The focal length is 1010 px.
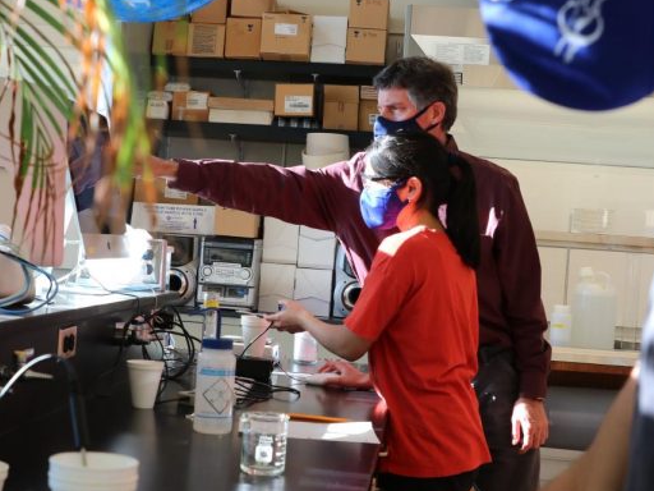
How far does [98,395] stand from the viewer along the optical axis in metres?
2.50

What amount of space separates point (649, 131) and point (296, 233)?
1.97m

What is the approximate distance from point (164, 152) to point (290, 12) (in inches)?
48.6

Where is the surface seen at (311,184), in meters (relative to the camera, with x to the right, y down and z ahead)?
(-0.05, -0.19, 3.17)

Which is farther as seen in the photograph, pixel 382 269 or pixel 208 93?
pixel 208 93

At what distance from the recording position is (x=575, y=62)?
0.83 m

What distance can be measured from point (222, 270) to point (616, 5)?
16.2 ft

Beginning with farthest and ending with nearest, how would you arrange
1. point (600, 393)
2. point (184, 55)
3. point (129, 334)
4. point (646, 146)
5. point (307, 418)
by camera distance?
point (646, 146) > point (600, 393) > point (129, 334) > point (307, 418) > point (184, 55)

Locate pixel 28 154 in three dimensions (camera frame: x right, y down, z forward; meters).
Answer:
(-0.29, -0.09, 0.99)

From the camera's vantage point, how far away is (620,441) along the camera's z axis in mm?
924

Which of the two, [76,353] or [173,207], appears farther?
[173,207]

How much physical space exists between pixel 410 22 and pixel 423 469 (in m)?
3.35

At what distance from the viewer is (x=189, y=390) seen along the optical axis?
2631 millimetres

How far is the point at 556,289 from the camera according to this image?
5.20 metres

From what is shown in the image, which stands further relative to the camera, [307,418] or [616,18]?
[307,418]

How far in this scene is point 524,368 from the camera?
302 cm

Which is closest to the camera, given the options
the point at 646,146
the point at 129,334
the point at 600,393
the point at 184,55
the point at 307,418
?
the point at 184,55

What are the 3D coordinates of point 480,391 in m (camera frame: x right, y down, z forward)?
(0.45, 0.43, 3.00)

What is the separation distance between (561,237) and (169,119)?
8.10ft

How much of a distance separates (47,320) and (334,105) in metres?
4.12

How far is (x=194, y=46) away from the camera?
19.6ft

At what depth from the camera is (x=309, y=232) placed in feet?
18.3

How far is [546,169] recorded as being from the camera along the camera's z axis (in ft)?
18.1
